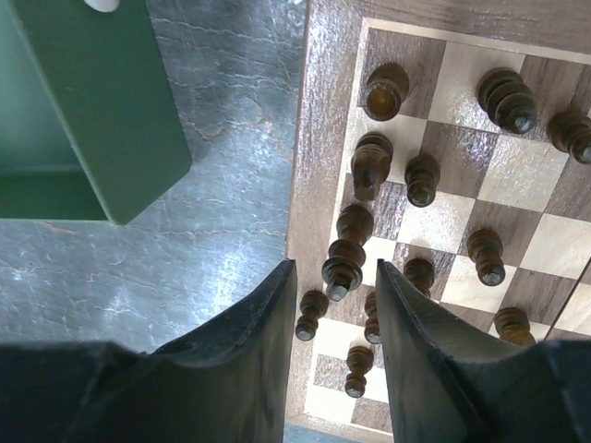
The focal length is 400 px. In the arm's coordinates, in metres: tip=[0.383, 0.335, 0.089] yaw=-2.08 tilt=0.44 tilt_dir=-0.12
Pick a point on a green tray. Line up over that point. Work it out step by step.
Green tray: at (25, 87)
Where the gripper would land: (337, 262)
Error right in the image ≈ -0.185 m
Error up in the image ≈ 0.052 m
Image right, in the arm's axes = (cos(yaw), sin(yaw)) = (cos(-2.08), sin(-2.08)) = (-0.487, -0.873)
Image up, in the arm's axes = (-sin(yaw), cos(yaw)) = (0.873, -0.487)
Move = error right * image right + error up * image up = -0.185 * (-0.487, -0.873) + 0.052 * (0.873, -0.487) = (0.135, 0.136) m
New position = tip + move = (0.383, 0.335) + (0.135, 0.136) = (0.518, 0.471) m
Length of the move = sqrt(0.135^2 + 0.136^2) = 0.192 m
Lined up to begin with (within 0.02 m)? 0.192 >= 0.02, so no
